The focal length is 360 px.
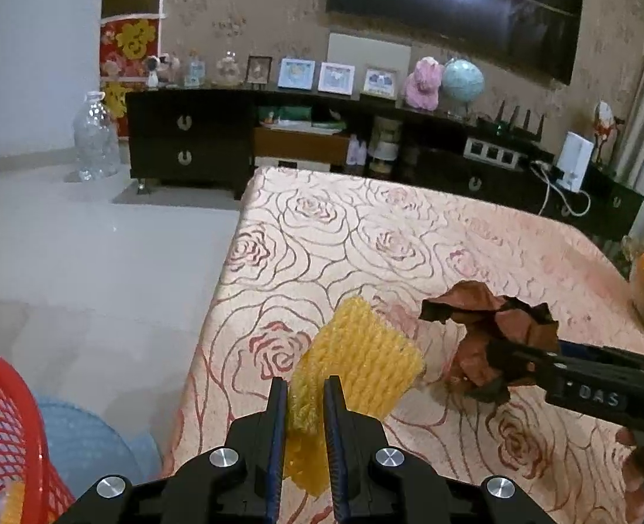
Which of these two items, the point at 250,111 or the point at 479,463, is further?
the point at 250,111

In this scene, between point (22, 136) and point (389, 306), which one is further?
point (22, 136)

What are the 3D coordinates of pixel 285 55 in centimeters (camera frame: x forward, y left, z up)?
(146.7, 15.2, 95.4)

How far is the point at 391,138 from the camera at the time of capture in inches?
55.78

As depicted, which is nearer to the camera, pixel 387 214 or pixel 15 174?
pixel 387 214

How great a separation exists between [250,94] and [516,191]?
3.520 feet

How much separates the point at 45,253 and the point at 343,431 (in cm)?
128.1

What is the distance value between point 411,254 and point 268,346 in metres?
0.22

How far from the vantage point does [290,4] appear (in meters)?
1.33

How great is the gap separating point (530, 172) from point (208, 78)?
4.323 feet

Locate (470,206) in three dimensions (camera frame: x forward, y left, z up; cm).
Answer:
(58.8, -25.7, 10.0)

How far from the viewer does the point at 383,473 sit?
6.6 centimetres

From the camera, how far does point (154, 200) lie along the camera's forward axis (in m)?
1.31

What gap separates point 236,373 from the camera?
0.24 m

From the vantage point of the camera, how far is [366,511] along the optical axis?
0.06 meters

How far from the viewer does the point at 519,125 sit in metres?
1.41

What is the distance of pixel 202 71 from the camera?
121.8cm

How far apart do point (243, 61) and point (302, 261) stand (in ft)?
3.82

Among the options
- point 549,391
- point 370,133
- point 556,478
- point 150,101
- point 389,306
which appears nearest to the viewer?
point 549,391

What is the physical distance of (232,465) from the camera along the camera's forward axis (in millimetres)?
67

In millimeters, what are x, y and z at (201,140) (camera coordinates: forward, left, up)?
(1247, 441, 462)

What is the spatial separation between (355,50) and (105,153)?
125.8 centimetres

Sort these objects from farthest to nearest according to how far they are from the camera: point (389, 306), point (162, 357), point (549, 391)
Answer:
point (162, 357) → point (389, 306) → point (549, 391)
